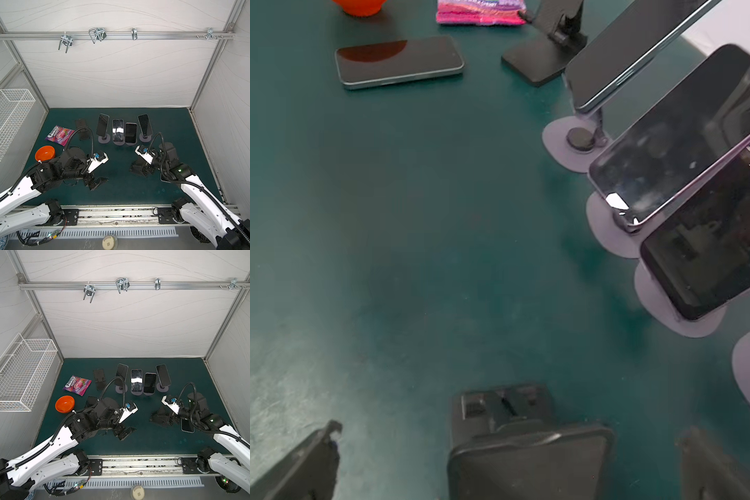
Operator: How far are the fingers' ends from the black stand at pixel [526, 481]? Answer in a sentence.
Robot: The straight-line distance between the gripper tips and the black stand at pixel [526, 481] is 0.060 metres.
